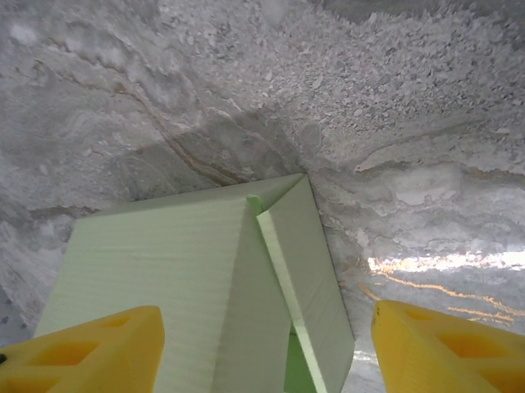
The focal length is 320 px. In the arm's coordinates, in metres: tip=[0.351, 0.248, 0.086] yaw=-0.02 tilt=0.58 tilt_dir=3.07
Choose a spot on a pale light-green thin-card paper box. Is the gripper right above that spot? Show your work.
Pale light-green thin-card paper box: pixel (232, 261)
Going straight down, the gripper lands at: (349, 220)
Gap right in the image ≈ -0.022 m
Gap up in the image ≈ 0.005 m, ignoring height (the point only appears below the landing spot because of the viewpoint)
Image right, in the arm's axes = (cos(yaw), sin(yaw)) = (cos(-0.02), sin(-0.02)) = (1.000, -0.020)
Image up, in the arm's axes = (-sin(yaw), cos(yaw)) = (0.020, 1.000)
Move = gap right * image right + gap up * image up = -0.022 * (1.000, -0.020) + 0.005 * (0.020, 1.000) = (-0.022, 0.005) m
Target = tip + move = (0.351, 0.248) + (-0.022, 0.005) = (0.329, 0.253) m
Distance to move = sqrt((-0.022)^2 + 0.005^2) = 0.023 m
Lined up (within 0.02 m)? 0.023 >= 0.02, so no
